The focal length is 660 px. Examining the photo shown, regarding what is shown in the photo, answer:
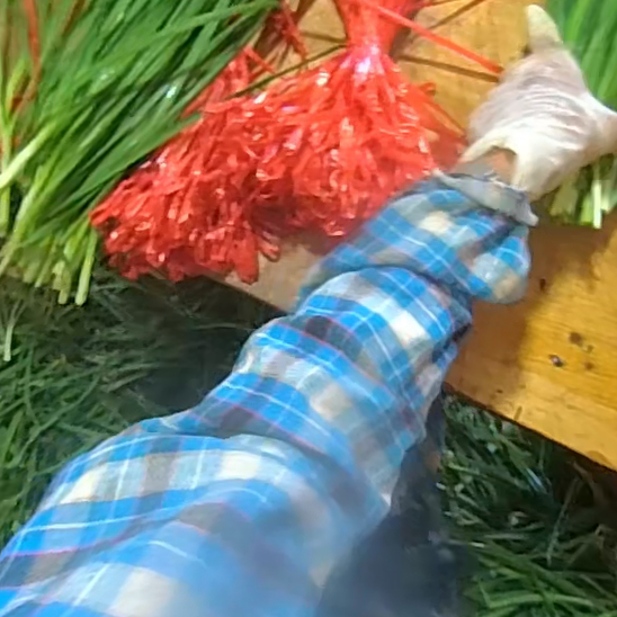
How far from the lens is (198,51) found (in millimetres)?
461

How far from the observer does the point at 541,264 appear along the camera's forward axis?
44.8 cm

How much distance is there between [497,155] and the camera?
0.349 metres

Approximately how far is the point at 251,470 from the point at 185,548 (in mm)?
45

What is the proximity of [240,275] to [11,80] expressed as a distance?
23.7cm

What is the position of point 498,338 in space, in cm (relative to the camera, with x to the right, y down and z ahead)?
(12.9, 1.9, 43.9)

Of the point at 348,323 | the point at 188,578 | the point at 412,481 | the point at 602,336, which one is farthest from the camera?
the point at 412,481

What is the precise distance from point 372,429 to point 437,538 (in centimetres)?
43.0

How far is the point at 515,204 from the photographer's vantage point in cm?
32.8

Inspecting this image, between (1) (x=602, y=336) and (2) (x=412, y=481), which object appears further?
(2) (x=412, y=481)

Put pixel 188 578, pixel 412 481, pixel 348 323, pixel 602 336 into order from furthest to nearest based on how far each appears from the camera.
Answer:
pixel 412 481 > pixel 602 336 > pixel 348 323 > pixel 188 578

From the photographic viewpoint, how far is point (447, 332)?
0.318 metres

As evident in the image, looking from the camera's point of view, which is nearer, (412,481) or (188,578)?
(188,578)

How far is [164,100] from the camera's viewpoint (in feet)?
1.508

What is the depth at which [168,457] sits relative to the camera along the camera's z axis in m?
0.261

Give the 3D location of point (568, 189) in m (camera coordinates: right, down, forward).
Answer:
(0.160, -0.074, 0.389)

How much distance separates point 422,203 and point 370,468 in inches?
5.14

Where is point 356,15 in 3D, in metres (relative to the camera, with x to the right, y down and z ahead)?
(0.036, -0.217, 0.468)

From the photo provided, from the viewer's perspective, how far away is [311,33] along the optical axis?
51.6 centimetres

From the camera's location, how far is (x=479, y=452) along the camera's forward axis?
0.773 meters

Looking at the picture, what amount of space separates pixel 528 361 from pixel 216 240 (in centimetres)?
22.8

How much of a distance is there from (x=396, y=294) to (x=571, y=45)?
0.767ft
